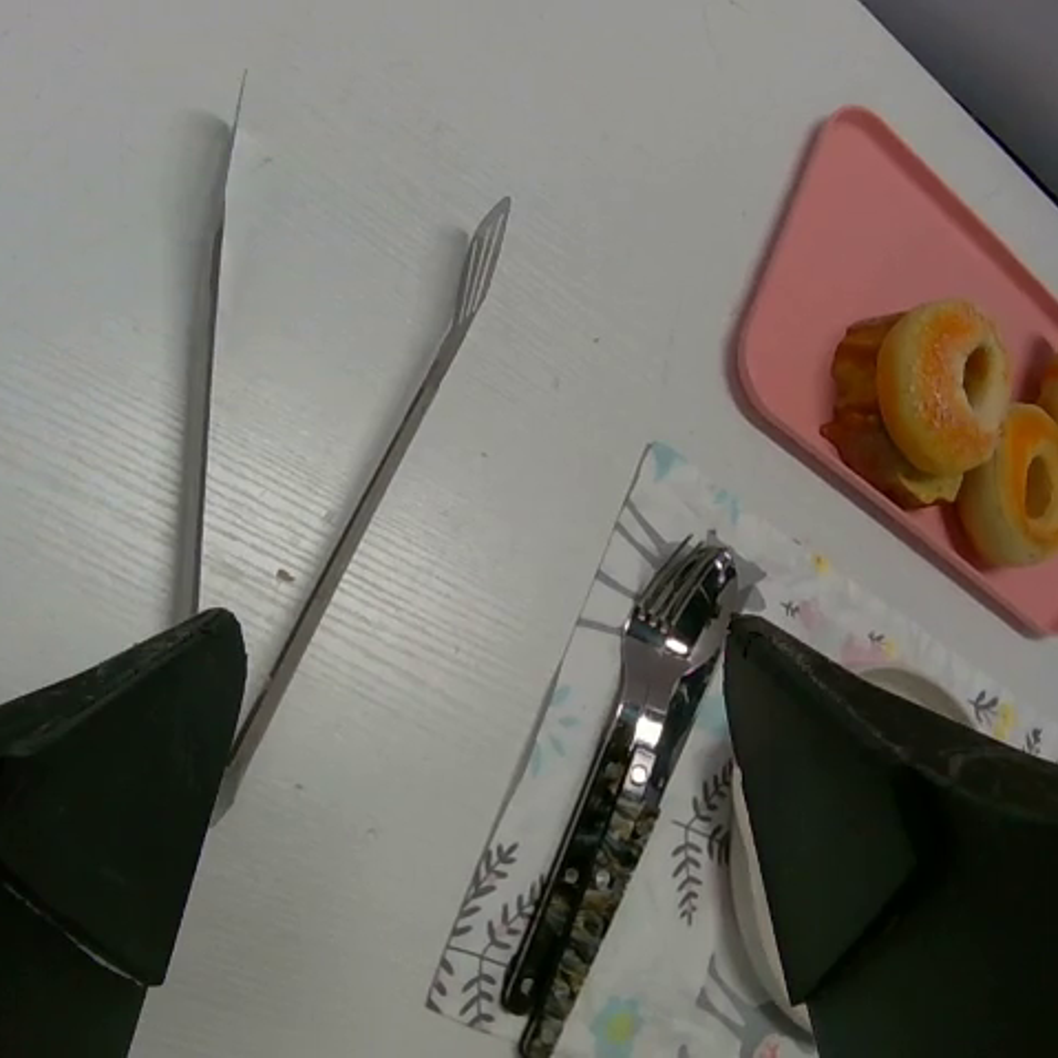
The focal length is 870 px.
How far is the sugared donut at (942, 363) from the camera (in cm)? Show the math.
Real size ~ 9.1 cm
Edges: (943, 301), (943, 473)
Size in the image = 473 - 301 = 172 px
Distance from the camera = focal length * real size / size in the image = 870 * 9.1 / 172 = 46.0 cm
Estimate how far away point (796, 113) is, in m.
0.498
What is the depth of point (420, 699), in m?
0.350
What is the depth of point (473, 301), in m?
0.385
